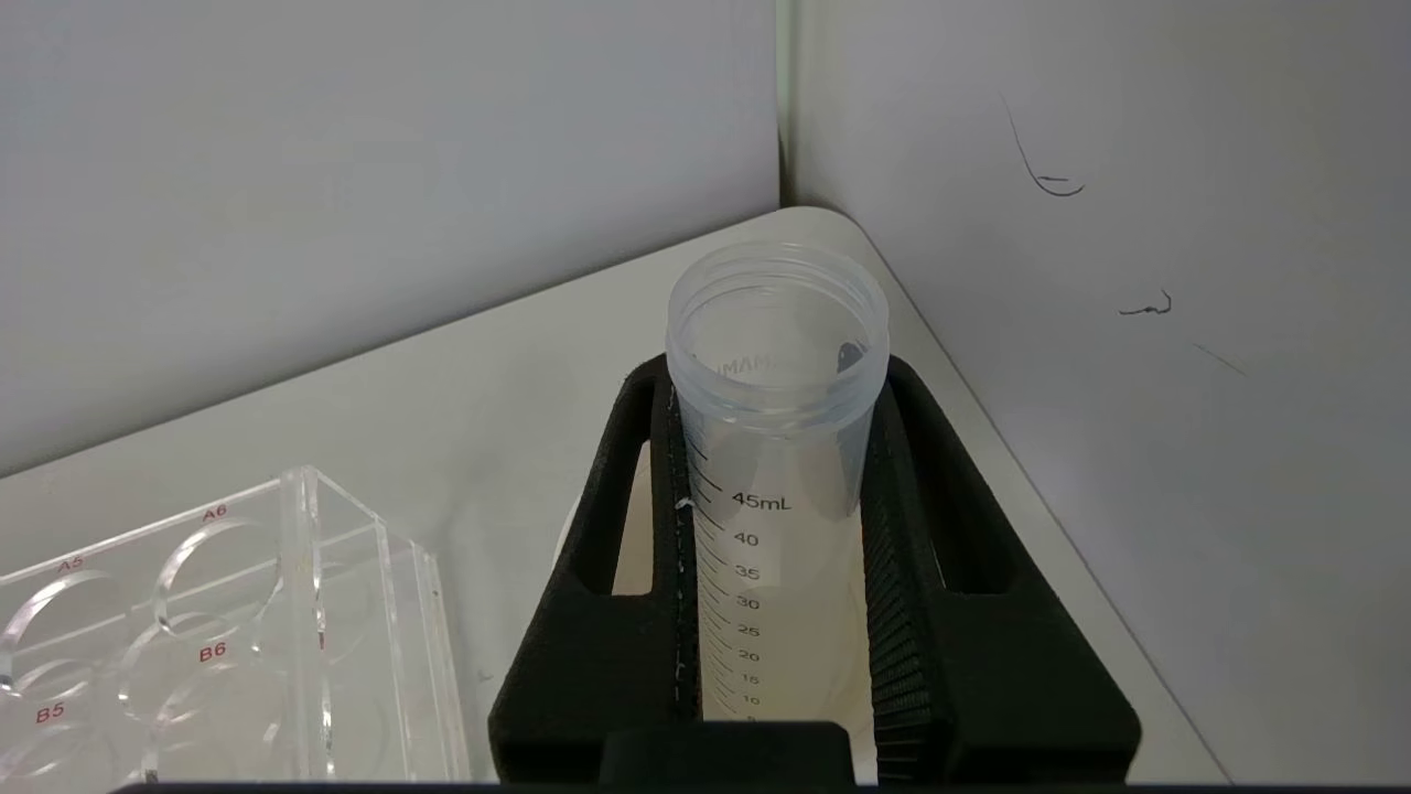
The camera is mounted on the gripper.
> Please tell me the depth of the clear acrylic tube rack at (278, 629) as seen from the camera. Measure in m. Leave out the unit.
0.168
